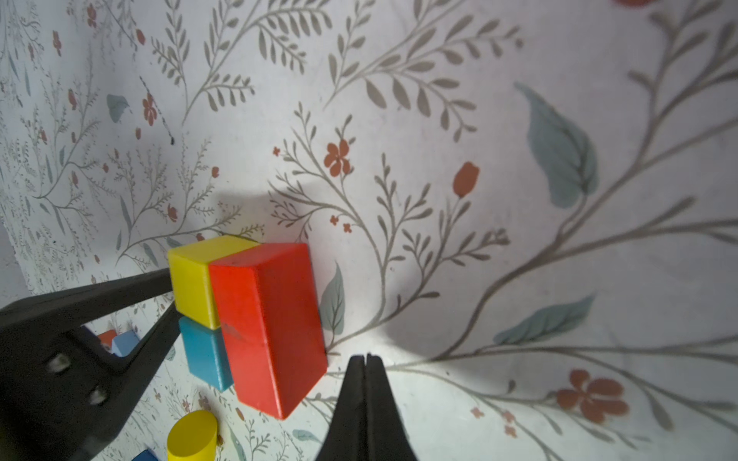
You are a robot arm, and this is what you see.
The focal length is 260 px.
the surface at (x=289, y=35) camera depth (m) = 0.100
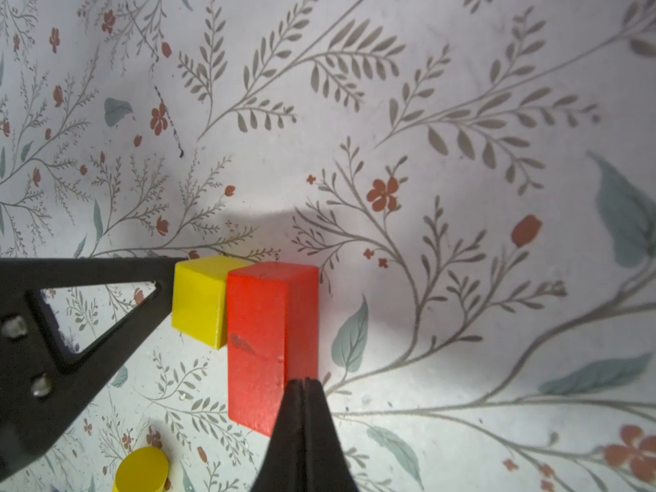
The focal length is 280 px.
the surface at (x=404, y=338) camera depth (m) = 0.114
